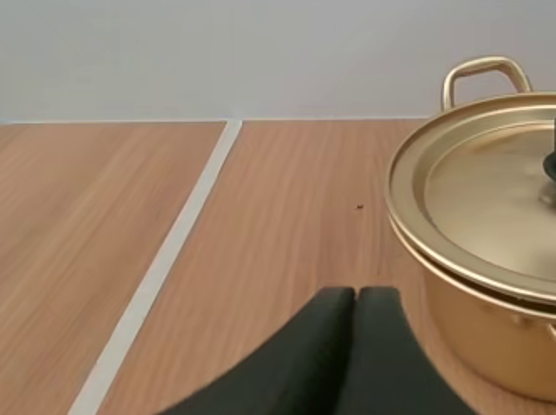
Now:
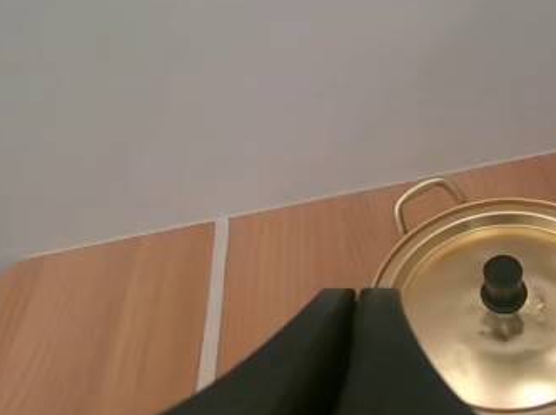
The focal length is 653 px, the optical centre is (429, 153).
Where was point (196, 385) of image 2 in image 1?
[151, 260]
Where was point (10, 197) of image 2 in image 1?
[9, 36]
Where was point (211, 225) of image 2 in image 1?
[221, 124]
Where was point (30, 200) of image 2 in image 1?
[30, 46]
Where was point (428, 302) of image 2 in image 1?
[470, 167]
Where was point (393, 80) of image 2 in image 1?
out of view
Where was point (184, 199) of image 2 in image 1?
[199, 83]
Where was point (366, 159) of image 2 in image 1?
[415, 75]
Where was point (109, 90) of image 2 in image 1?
out of view
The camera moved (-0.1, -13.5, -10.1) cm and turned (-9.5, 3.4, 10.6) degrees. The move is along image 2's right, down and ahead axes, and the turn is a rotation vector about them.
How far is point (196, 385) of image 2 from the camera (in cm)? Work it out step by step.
Match in image 1: (151, 260)
Lens distortion: small
With the camera's turn undone = (151, 260) rotated by (9.5, -3.4, -10.6) degrees = (125, 206)
Parallax in y = 206 - 385 = -179 px
Pixels from centre = 206 - 153 = 53 px
Depth = (focal length × move down - pixels from centre × move ahead) / parallax = (653 × (-13.5) - 53 × (-10.1)) / (-179) = (-8815.5 - (-535.3)) / (-179) = -8280.2 / (-179) = 46.3 cm
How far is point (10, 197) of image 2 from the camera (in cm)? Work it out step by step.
Match in image 1: (9, 36)
Lens distortion: too large to triangulate
Depth by eye ≈ 53.0 cm
